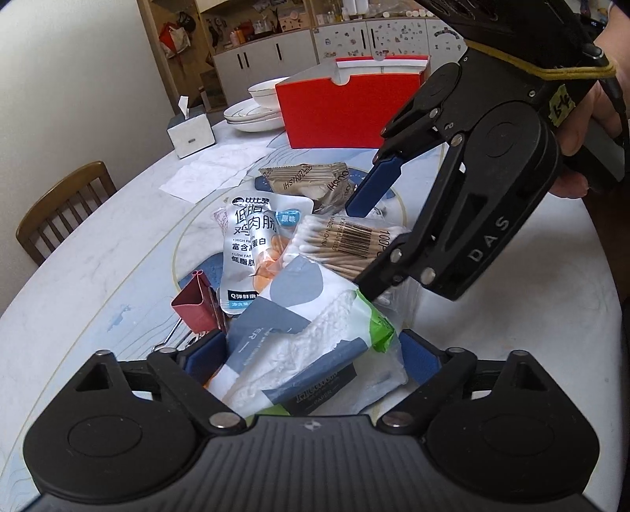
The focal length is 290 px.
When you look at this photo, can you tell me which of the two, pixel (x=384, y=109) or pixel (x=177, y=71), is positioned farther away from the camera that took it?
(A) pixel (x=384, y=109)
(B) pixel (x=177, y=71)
(B)
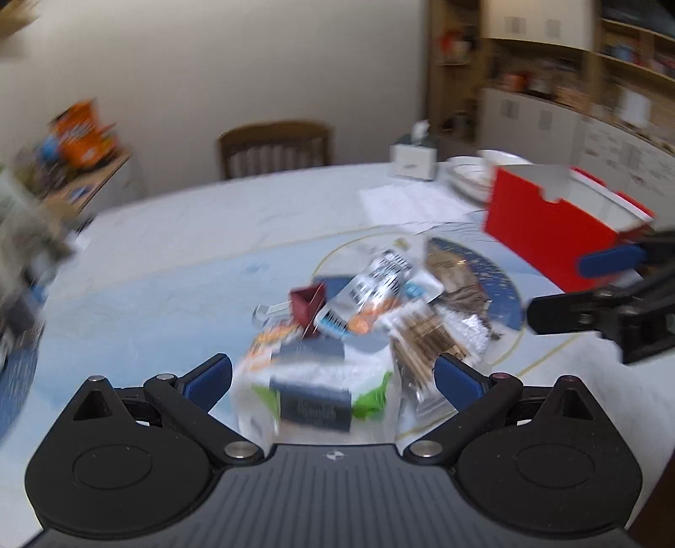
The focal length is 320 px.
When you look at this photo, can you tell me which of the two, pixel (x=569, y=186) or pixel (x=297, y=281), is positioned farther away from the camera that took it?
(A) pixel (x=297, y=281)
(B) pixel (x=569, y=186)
(B)
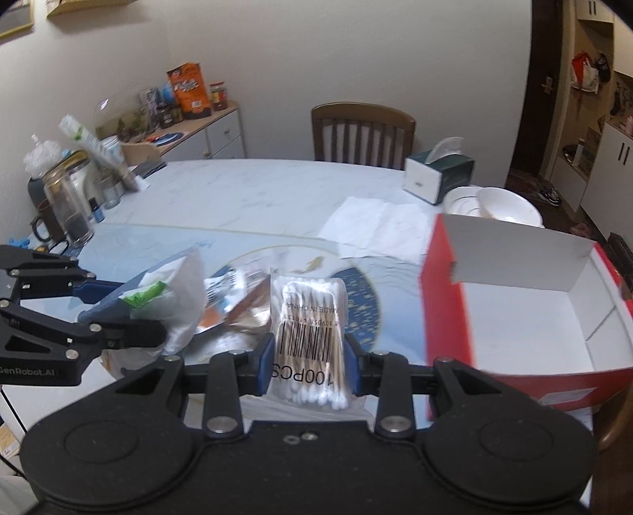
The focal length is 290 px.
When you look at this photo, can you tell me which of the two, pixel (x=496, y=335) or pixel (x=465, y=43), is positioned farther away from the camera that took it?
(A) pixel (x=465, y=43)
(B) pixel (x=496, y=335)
(A)
